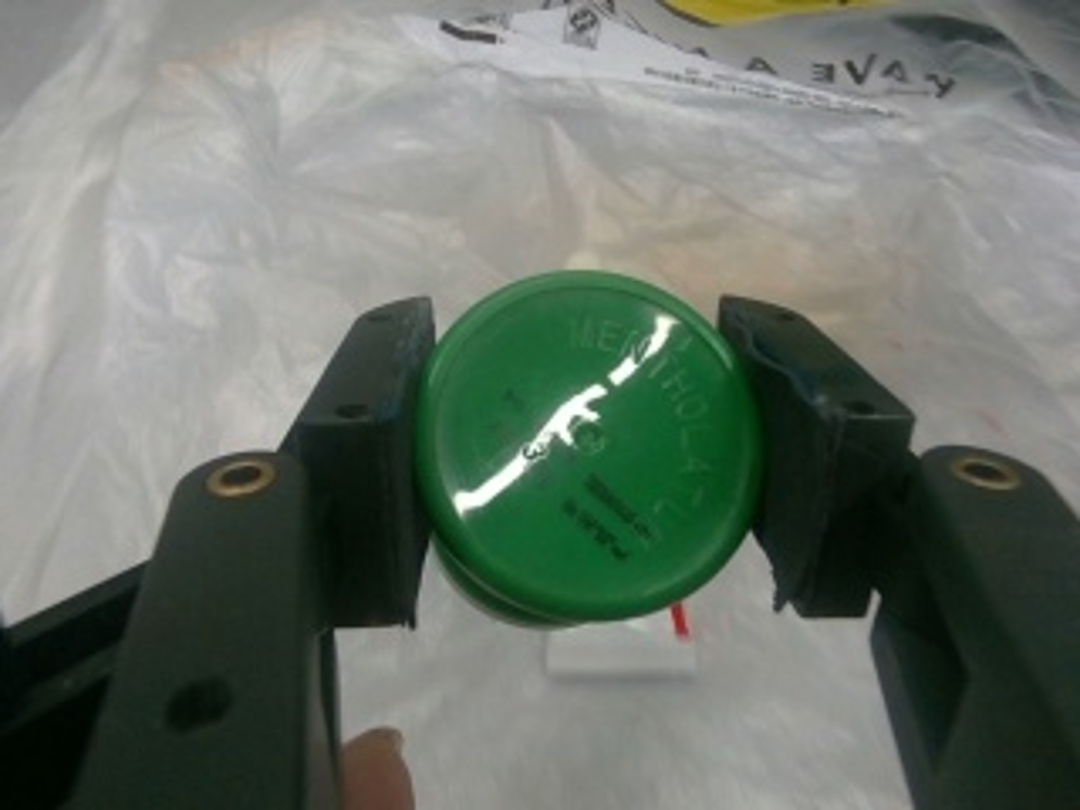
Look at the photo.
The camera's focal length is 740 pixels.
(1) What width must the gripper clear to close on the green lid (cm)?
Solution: 3.6 cm.
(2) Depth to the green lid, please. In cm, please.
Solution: 7.7 cm.
